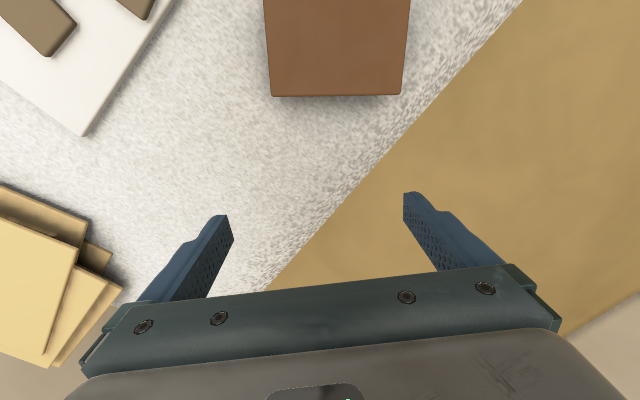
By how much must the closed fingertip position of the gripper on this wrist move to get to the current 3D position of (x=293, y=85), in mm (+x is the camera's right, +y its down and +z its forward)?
(-15, -88, 7)

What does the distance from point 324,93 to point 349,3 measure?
5.2 centimetres

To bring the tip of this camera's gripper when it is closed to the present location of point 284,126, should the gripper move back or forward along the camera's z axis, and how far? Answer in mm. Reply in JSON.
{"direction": "forward", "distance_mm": 47}

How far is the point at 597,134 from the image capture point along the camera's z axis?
3.349 feet

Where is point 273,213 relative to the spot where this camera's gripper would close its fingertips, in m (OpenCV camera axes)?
(-0.042, 0.002, 0.080)

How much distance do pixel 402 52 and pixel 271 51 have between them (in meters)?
0.085

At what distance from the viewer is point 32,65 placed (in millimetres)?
179

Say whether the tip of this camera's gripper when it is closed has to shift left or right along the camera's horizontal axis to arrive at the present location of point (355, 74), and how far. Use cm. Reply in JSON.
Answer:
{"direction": "right", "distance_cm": 2.6}

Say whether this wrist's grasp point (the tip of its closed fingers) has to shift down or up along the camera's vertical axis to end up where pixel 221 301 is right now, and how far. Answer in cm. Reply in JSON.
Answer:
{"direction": "down", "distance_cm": 1.9}

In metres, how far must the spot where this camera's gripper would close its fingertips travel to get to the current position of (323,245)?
1.049

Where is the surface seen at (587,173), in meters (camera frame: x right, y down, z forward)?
(1.147, -0.114, 1.090)

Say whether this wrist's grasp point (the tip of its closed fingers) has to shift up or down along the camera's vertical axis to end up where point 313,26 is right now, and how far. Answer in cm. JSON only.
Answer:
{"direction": "up", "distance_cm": 11.8}

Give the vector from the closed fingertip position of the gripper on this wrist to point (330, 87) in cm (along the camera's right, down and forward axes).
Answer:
(0.9, -8.7, 0.9)

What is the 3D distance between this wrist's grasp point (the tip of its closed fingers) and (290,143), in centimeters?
8.2

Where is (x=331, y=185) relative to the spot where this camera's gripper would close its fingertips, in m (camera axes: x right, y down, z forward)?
(0.013, -0.025, 0.079)

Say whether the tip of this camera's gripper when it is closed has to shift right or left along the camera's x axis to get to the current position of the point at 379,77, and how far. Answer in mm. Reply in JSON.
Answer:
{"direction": "right", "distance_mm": 42}

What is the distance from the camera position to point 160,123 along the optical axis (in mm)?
206

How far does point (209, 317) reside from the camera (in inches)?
2.72

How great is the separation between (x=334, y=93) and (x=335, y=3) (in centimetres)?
5.0

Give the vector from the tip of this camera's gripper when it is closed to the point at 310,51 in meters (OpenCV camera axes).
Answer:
(-0.004, -0.106, -0.001)
